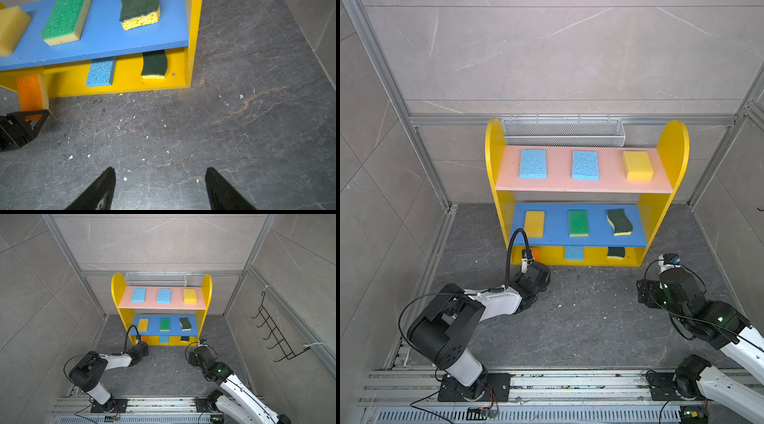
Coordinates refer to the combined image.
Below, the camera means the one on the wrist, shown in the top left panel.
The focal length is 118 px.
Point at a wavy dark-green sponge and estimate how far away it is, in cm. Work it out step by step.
Position in the image: (154, 63)
Edge pixels: (143, 63), (167, 64)
Apparent span = √((167 - 143)² + (64 - 63)²) = 24 px
True span ≈ 6.7 cm
Distance = focal length · true span / apparent span = 118 · 6.7 / 24 = 32.9 cm
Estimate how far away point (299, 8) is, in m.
0.37
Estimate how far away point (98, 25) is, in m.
0.23
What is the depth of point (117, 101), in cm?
33.8
